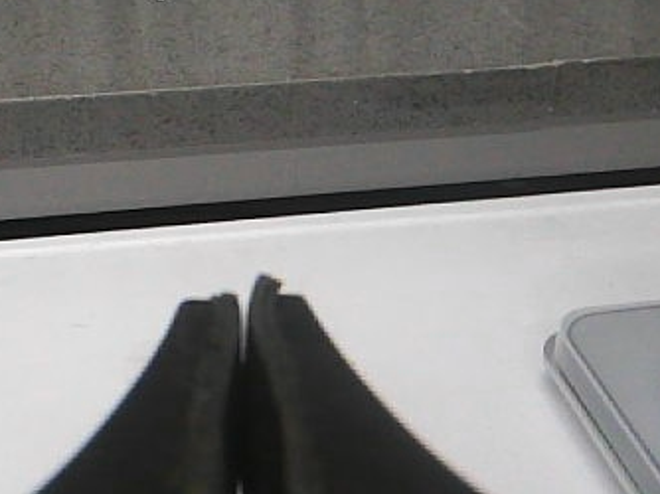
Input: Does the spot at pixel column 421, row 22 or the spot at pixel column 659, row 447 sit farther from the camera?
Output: The spot at pixel column 421, row 22
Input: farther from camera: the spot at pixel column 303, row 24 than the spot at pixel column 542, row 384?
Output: Yes
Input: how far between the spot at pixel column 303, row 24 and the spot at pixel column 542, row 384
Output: 28.2 centimeters
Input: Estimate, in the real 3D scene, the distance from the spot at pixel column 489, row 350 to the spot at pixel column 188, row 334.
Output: 42.5 centimeters
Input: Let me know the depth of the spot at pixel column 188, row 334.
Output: 11.1 centimeters
